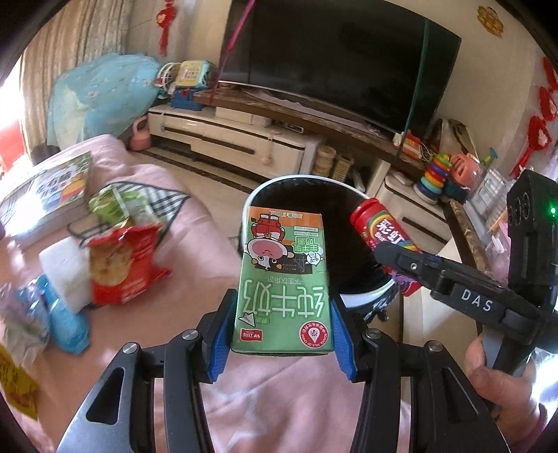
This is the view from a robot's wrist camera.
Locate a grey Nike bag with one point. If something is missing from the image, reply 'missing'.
missing
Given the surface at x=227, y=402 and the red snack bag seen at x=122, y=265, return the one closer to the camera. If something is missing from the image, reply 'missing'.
the surface at x=227, y=402
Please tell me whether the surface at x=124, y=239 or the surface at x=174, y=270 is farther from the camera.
the surface at x=174, y=270
